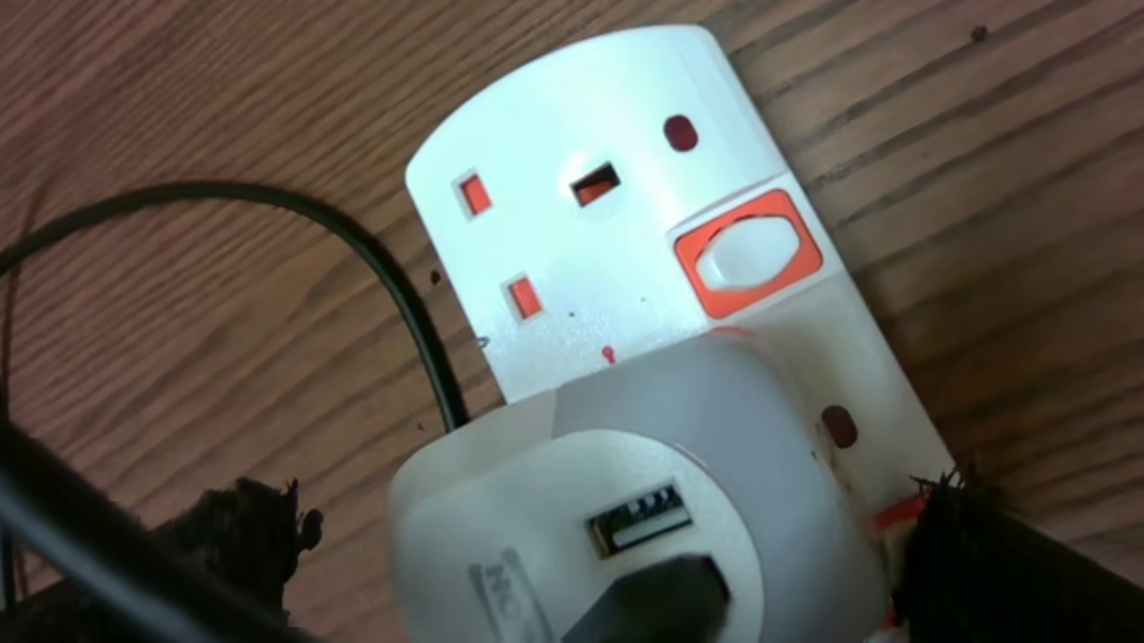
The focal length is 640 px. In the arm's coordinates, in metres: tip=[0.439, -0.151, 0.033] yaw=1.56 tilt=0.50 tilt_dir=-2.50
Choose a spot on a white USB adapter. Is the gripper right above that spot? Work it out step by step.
White USB adapter: at (576, 476)
Where the gripper would land: (606, 520)
Offset right in the picture ≈ 0.002 m
Offset up in the picture ≈ 0.011 m
Picture right, in the arm's axes = (cos(yaw), sin(yaw)) = (cos(1.56), sin(1.56)) = (0.011, 1.000)
Picture up, in the arm's axes = (-sin(yaw), cos(yaw)) = (-1.000, 0.011)
Move = offset right * picture right + offset up * picture up = 0.002 * (0.011, 1.000) + 0.011 * (-1.000, 0.011) = (-0.011, 0.002) m
Goal = tip + move = (0.439, -0.151) + (-0.011, 0.002) = (0.428, -0.149) m
Length of the move = sqrt((-0.011)^2 + 0.002^2) = 0.011 m
Lined up (within 0.02 m)? 0.011 < 0.02, so yes
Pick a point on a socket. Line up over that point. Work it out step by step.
Socket: at (576, 152)
Where the gripper would land: (606, 520)
Offset right in the picture ≈ -0.012 m
Offset up in the picture ≈ 0.057 m
Picture right, in the arm's axes = (cos(yaw), sin(yaw)) = (cos(1.56), sin(1.56)) = (0.011, 1.000)
Picture up, in the arm's axes = (-sin(yaw), cos(yaw)) = (-1.000, 0.011)
Move = offset right * picture right + offset up * picture up = -0.012 * (0.011, 1.000) + 0.057 * (-1.000, 0.011) = (-0.057, -0.011) m
Goal = tip + move = (0.439, -0.151) + (-0.057, -0.011) = (0.382, -0.162) m
Length of the move = sqrt((-0.057)^2 + (-0.011)^2) = 0.058 m
Lined up before moving (within 0.02 m)? 0.058 >= 0.02, so no
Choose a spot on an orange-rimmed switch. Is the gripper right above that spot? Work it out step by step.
Orange-rimmed switch: at (750, 253)
Where the gripper would land: (606, 520)
Offset right in the picture ≈ 0.019 m
Offset up in the picture ≈ 0.039 m
Picture right, in the arm's axes = (cos(yaw), sin(yaw)) = (cos(1.56), sin(1.56)) = (0.011, 1.000)
Picture up, in the arm's axes = (-sin(yaw), cos(yaw)) = (-1.000, 0.011)
Move = offset right * picture right + offset up * picture up = 0.019 * (0.011, 1.000) + 0.039 * (-1.000, 0.011) = (-0.039, 0.019) m
Goal = tip + move = (0.439, -0.151) + (-0.039, 0.019) = (0.400, -0.132) m
Length of the move = sqrt((-0.039)^2 + 0.019^2) = 0.043 m
Lined up (within 0.02 m)? 0.043 >= 0.02, so no
